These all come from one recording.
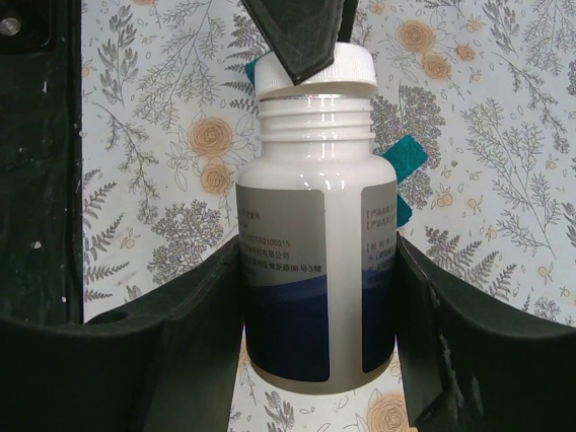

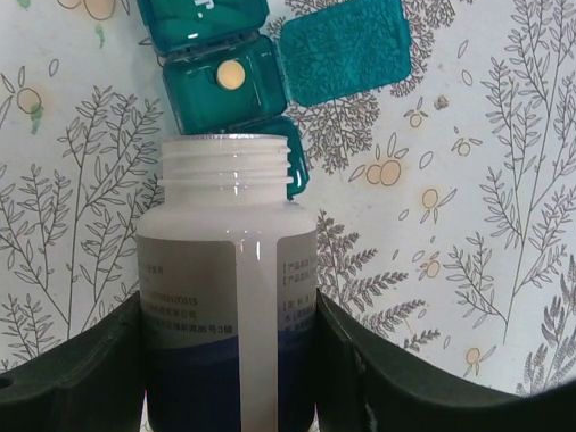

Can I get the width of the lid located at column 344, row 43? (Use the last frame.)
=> Best guess: 28mm.
